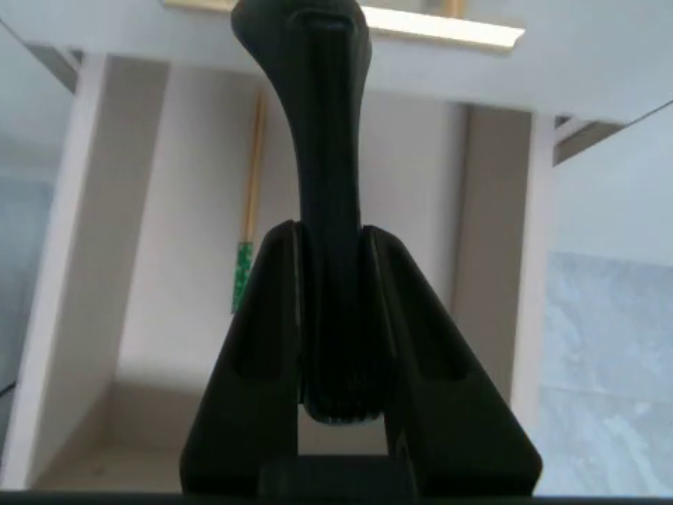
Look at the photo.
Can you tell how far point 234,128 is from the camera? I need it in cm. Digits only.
47.7
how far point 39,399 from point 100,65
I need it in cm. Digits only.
24.3
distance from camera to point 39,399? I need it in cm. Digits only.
29.5
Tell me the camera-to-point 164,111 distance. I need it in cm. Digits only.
46.3
